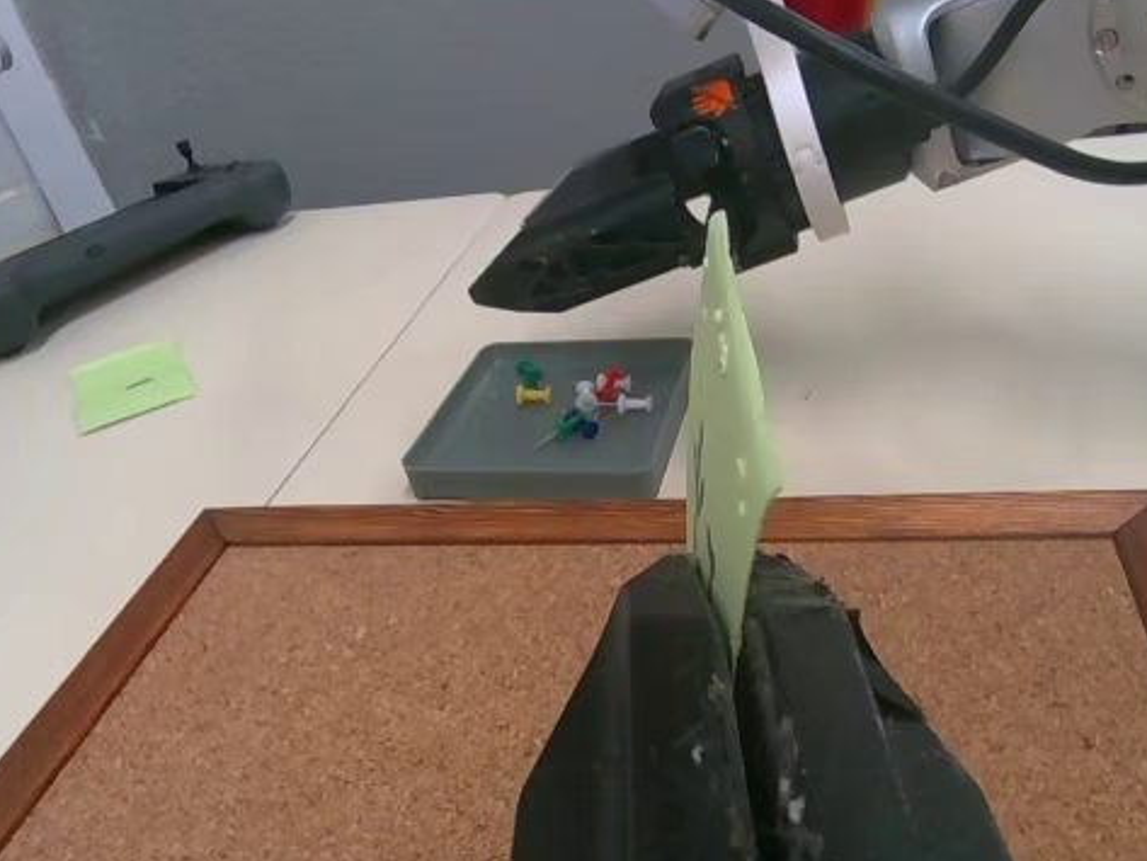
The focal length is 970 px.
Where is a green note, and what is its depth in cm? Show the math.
Position in the image: (122, 386)
Endpoints: (77, 402), (184, 364)
Size in the image = sqrt((184 - 77)^2 + (402 - 364)^2) = 114 px
Real size ≈ 5.2 cm
Depth = focal length * real size / size in the image = 970 * 5.2 / 114 = 44.2 cm
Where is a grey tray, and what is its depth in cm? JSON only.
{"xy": [471, 449], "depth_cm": 34.6}
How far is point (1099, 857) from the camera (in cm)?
17.8
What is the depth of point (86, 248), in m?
0.553
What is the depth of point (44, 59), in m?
0.770
